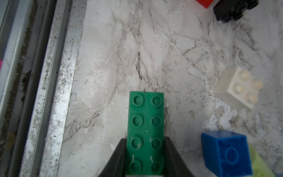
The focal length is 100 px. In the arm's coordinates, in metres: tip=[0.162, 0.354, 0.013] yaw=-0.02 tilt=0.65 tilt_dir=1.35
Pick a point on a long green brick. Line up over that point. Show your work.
Long green brick: pixel (146, 113)
Going straight down, the gripper lands at: (142, 144)
Gap right in the image: about 0.001 m
Gap up in the image: about 0.028 m
Image right, in the arm's axes = (cos(yaw), sin(yaw)) = (cos(-0.02), sin(-0.02)) = (1.000, -0.020)
Image up, in the arm's axes = (-sin(yaw), cos(yaw)) = (0.020, 1.000)
Move = gap right * image right + gap up * image up = 0.001 * (1.000, -0.020) + 0.028 * (0.020, 1.000) = (0.002, 0.028) m
Goal = tip + move = (0.162, 0.354) + (0.002, 0.028) = (0.164, 0.382) m
Length of the move = sqrt(0.002^2 + 0.028^2) = 0.028 m
Lined up before the move (within 0.02 m)? 0.028 >= 0.02, so no
